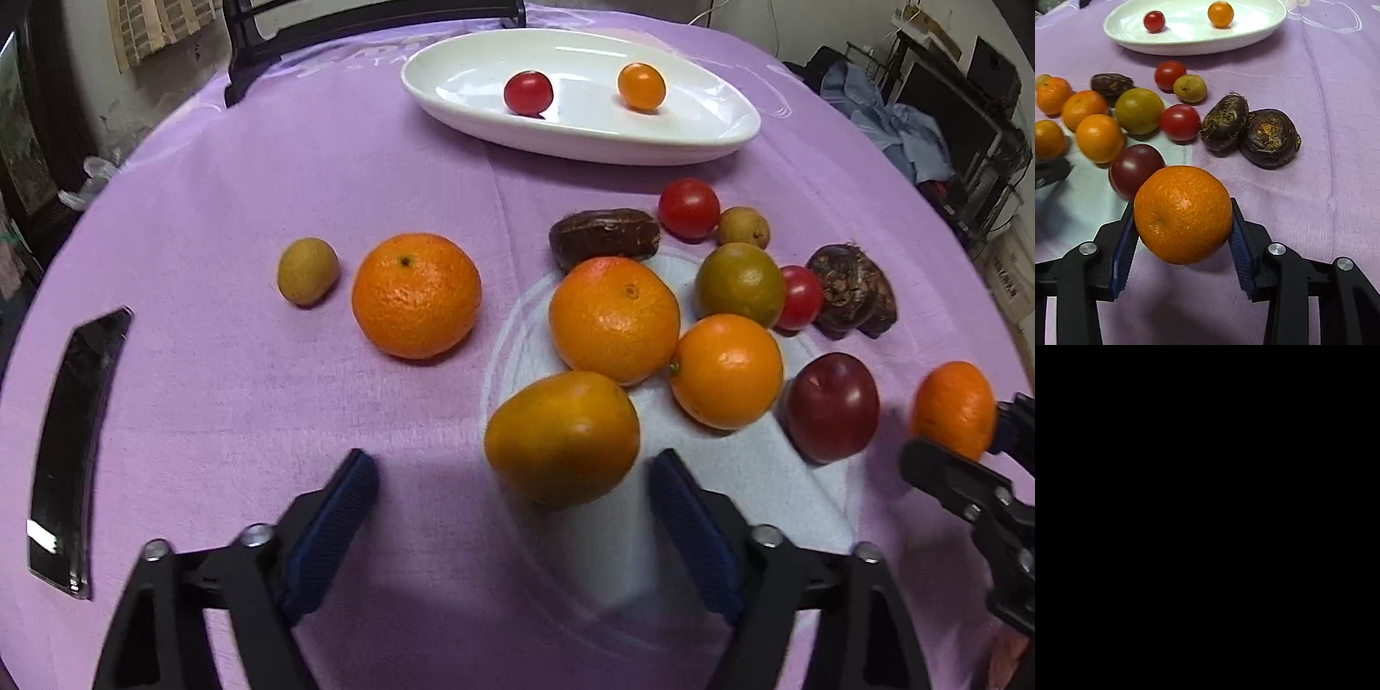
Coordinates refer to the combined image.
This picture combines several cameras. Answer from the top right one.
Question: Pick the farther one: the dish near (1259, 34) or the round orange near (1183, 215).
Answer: dish

